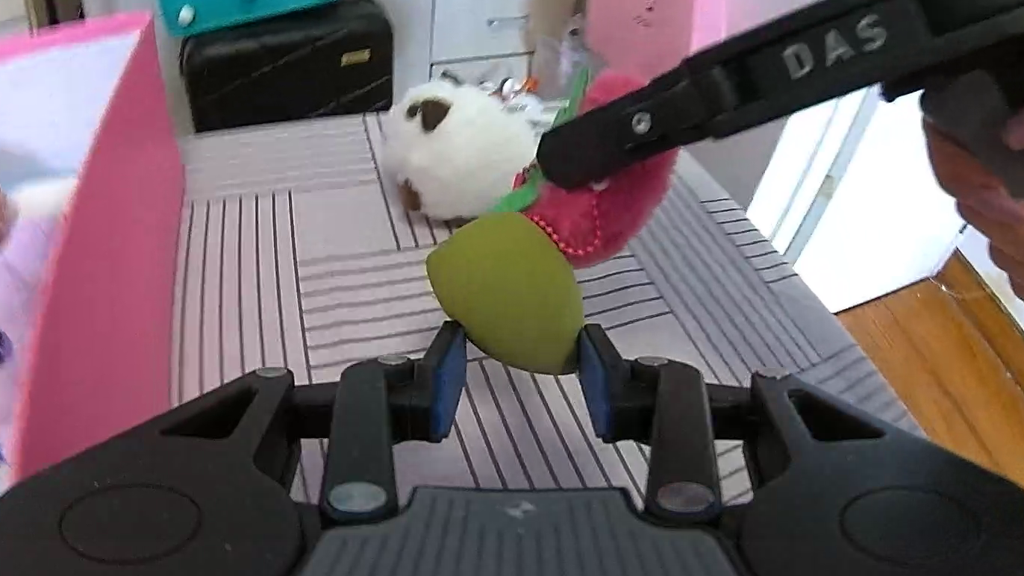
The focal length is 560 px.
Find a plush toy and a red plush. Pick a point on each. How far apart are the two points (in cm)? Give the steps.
Plush toy: pixel (454, 151), depth ≈ 27.3 cm
Red plush: pixel (590, 226), depth ≈ 17.4 cm
Gap across the image ≈ 6.4 cm
Depth gap = 27.3 − 17.4 = 9.9 cm
Total distance = √(gap across the image² + depth gap²) = √(6.4² + 9.9²) = 11.8 cm
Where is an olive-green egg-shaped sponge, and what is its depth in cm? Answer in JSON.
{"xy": [499, 276], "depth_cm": 14.7}
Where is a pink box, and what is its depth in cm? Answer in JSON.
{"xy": [72, 98], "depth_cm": 23.3}
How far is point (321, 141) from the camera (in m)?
0.352
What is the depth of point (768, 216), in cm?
88.2
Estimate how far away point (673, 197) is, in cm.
35.7
